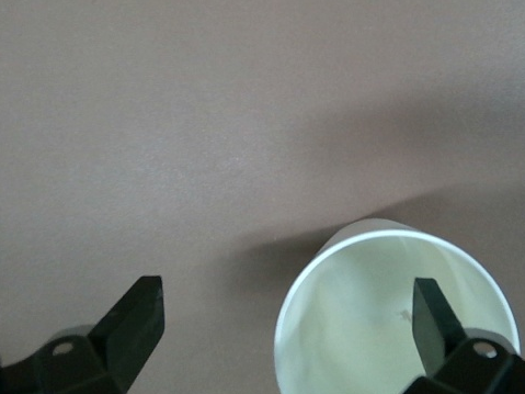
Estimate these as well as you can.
Based on the wrist camera, what up or down move of the end effector aligns it with the white cup (centimetres)? Roughly is fine. Answer: 3 down
Which way must you shift to be aligned with the white cup: left or right? Answer: right
What is the projected distance from the fingertips to the white cup along the approach direction (centimetres)? Roughly is fine. Answer: 3
